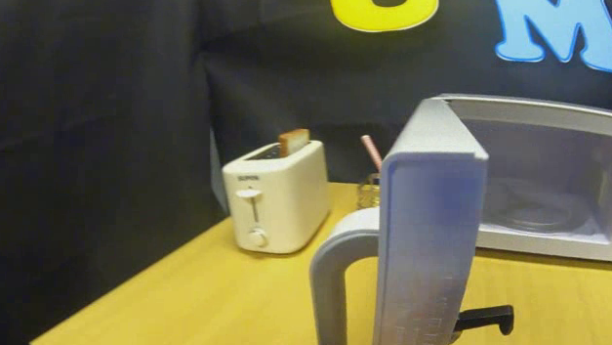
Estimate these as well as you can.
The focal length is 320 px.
1. What depth does the camera see the surface at (244, 42) at?
a) 51.2 centimetres
b) 87.5 centimetres
c) 255.7 centimetres
d) 149.6 centimetres
b) 87.5 centimetres
2. For the log: distance between the surface at (244, 42) and the toaster at (275, 197)?
a) 65.6 centimetres
b) 15.9 centimetres
c) 32.3 centimetres
a) 65.6 centimetres
3. Relative to the camera, is the surface at (192, 85) farther off than the toaster at (275, 197)?
a) Yes
b) No
a) Yes
4. How far back from the lens is the small jar at (368, 190)?
a) 93.9 centimetres
b) 59.3 centimetres
c) 148.8 centimetres
d) 235.9 centimetres
b) 59.3 centimetres
5. How far away does the surface at (128, 260) sit from the point where this was shot?
a) 261.2 centimetres
b) 73.5 centimetres
c) 112.1 centimetres
d) 171.1 centimetres
b) 73.5 centimetres
6. Calculate the distance from the small jar at (368, 190) to the table at (210, 324).
a) 66.2 centimetres
b) 38.9 centimetres
c) 112.9 centimetres
b) 38.9 centimetres
7. Give me the direct distance from the surface at (485, 31) to the surface at (192, 85).
a) 80.9 centimetres
b) 38.9 centimetres
a) 80.9 centimetres
